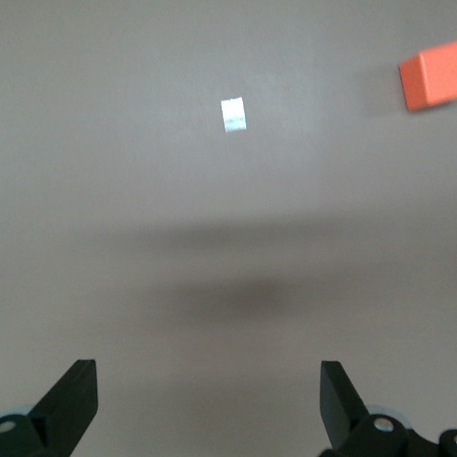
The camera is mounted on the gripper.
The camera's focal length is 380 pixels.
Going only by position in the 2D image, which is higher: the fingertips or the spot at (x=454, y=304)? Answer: the spot at (x=454, y=304)
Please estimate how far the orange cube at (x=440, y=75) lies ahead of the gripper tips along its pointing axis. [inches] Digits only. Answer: 8.4
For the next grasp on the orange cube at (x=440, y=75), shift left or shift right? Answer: right
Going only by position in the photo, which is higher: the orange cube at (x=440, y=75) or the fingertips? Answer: the orange cube at (x=440, y=75)
